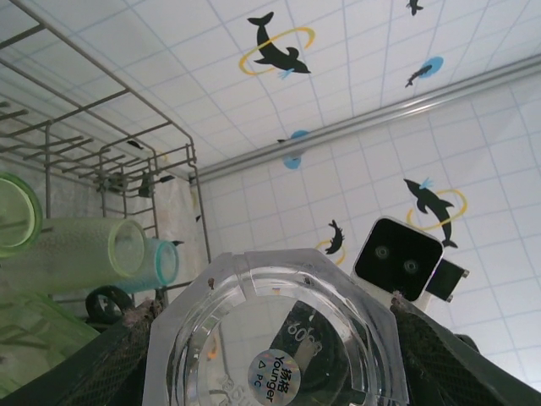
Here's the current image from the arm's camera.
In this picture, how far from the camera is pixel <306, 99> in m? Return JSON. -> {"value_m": 0.683}
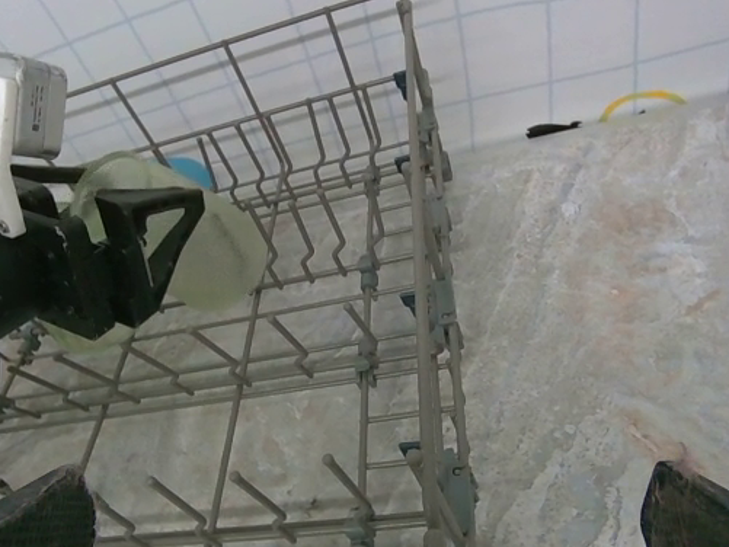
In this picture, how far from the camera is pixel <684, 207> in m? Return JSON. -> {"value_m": 0.416}
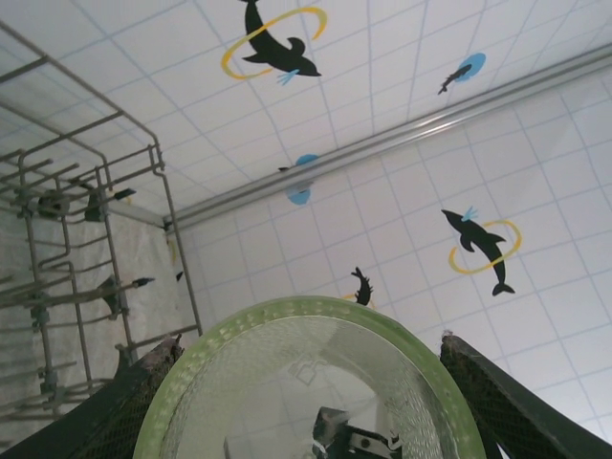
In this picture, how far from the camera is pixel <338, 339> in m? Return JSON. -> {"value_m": 0.100}
